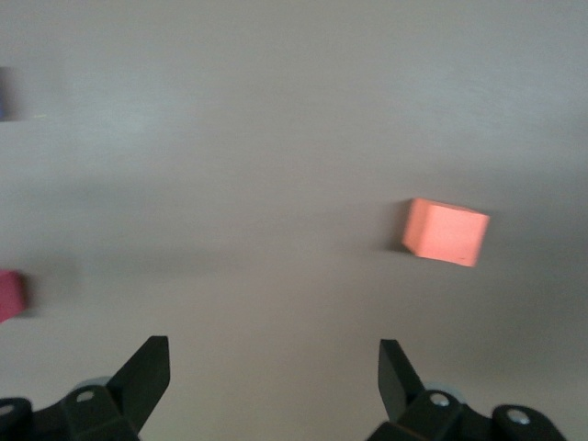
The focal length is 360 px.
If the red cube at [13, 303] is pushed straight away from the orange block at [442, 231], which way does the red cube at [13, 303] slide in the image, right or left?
left
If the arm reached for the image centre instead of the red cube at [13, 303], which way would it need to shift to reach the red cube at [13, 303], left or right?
left
